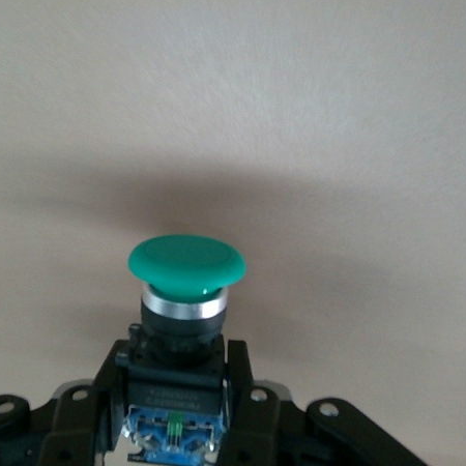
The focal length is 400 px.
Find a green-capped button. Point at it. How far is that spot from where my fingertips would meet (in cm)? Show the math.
Where the fingertips would meet: pixel (182, 364), depth ~ 16.4 cm
Green-capped button: pixel (186, 266), depth ~ 13.1 cm
Ahead = object depth - fingertip depth = 13.1 - 16.4 = -3.3 cm
Right of the fingertips ~ 0.4 cm
Down from the fingertips ~ -4.4 cm
Straight-line distance = sqrt(ahead**2 + right**2 + down**2) = sqrt((-3.3)**2 + 0.4**2 + (-4.4)**2) = 5.5 cm
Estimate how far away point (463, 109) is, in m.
0.191
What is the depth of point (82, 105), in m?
0.199
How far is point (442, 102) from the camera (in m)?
0.190
